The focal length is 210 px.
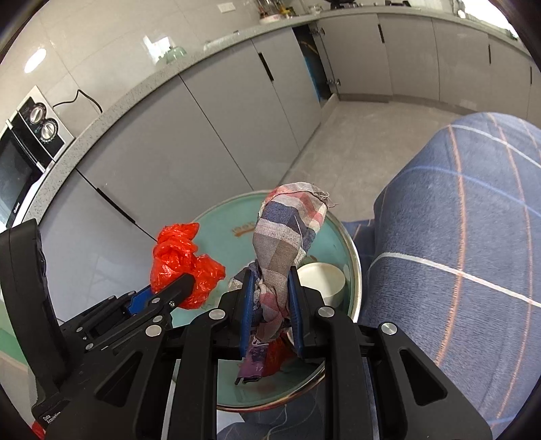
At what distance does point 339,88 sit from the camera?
1.348 metres

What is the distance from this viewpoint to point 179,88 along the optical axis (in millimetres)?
484

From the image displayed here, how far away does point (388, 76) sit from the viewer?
1036mm

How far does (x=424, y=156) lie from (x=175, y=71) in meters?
0.615

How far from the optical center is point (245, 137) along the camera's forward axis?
0.759 meters

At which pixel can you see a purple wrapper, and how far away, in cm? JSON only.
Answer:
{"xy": [254, 366], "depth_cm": 16.9}

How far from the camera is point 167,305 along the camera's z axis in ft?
0.425

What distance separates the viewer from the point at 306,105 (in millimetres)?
1052

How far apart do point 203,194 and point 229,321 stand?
64.6cm

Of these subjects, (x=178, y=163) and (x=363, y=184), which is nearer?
(x=178, y=163)

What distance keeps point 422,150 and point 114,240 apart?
658mm

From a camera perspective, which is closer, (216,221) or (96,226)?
(216,221)

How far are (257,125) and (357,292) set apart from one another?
80.5cm

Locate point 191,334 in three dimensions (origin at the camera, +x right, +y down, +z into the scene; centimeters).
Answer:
(-2.7, 4.0, 6.3)

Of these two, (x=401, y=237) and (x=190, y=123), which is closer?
(x=401, y=237)

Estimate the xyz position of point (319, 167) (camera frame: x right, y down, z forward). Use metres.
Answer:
(0.282, -0.303, 1.099)

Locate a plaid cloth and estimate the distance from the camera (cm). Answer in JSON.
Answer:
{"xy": [287, 234], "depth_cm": 11.9}

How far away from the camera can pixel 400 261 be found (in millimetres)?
115

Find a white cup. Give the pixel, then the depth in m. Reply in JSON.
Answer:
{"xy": [321, 278], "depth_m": 0.196}

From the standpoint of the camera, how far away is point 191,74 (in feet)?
1.623
